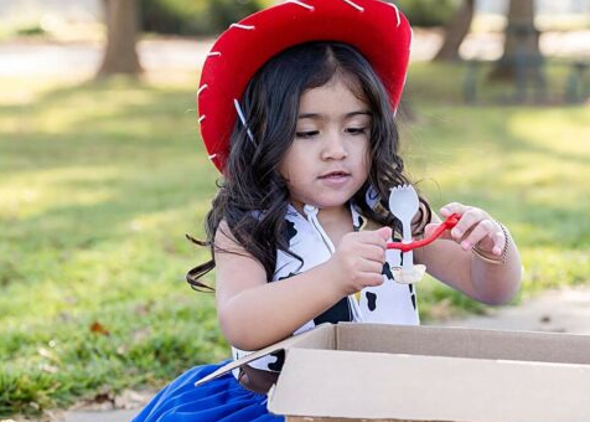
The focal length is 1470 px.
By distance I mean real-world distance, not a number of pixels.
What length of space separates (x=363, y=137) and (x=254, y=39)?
301 millimetres

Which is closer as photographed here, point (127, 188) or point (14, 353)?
point (14, 353)

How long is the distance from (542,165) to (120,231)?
12.0ft

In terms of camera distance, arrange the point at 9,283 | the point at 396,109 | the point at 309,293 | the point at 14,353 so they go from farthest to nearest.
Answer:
the point at 9,283, the point at 14,353, the point at 396,109, the point at 309,293

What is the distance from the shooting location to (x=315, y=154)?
2.98 m

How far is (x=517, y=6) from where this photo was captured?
18312mm

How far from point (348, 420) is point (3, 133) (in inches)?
399

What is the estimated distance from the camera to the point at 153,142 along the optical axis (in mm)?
11747

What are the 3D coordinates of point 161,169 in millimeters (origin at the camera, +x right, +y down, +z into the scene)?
(-884, -276, 9886)

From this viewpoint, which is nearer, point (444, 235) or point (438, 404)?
point (438, 404)

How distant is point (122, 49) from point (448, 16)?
18.1 m

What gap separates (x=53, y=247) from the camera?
657cm

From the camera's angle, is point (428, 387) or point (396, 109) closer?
point (428, 387)

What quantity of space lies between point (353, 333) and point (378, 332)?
0.16 ft

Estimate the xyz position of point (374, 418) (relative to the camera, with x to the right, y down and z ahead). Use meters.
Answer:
(0.13, 0.33, 2.31)

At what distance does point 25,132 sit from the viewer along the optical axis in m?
12.3

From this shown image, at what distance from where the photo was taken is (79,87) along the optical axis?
661 inches

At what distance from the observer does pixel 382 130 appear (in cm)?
306

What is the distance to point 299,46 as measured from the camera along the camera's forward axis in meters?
3.07

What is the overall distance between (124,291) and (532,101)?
11.1 metres

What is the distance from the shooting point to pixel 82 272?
583 cm

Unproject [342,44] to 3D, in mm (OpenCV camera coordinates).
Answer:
(101, -351, 3102)

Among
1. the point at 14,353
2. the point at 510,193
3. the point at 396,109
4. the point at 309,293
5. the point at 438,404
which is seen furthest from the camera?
the point at 510,193
